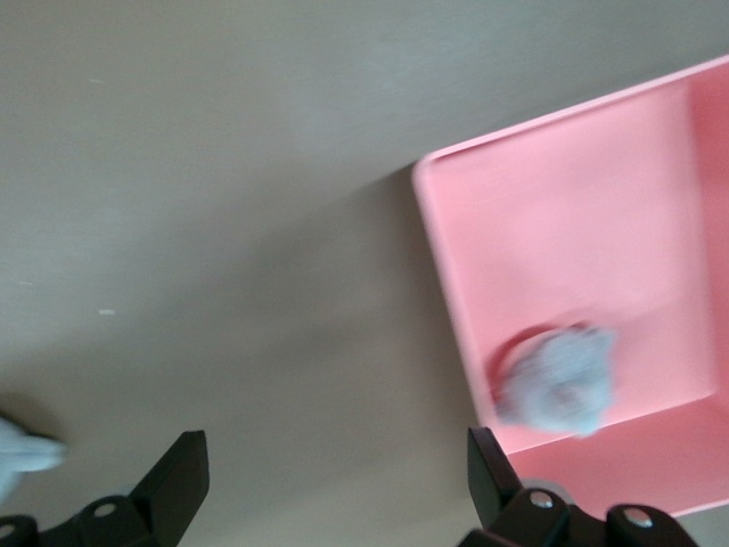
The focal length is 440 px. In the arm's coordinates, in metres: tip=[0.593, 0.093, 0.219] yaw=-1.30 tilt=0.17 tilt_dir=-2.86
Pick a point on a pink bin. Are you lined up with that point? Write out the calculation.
Pink bin: pixel (581, 213)
Going straight down, the gripper lands at: (351, 273)
Error right in the picture ≈ 0.192 m
Error up in the picture ≈ 0.048 m
Picture right, in the arm's axes = (cos(yaw), sin(yaw)) = (cos(-1.30), sin(-1.30)) = (0.267, -0.964)
Picture up, in the arm's axes = (-sin(yaw), cos(yaw)) = (0.964, 0.267)
Move = error right × picture right + error up × picture up = 0.192 × (0.267, -0.964) + 0.048 × (0.964, 0.267) = (0.098, -0.172) m
New position = tip + move = (0.593, 0.093) + (0.098, -0.172) = (0.691, -0.079) m
Length of the move = √(0.098² + (-0.172)²) = 0.198 m
Lined up (within 0.02 m)? 0.198 ≥ 0.02, so no
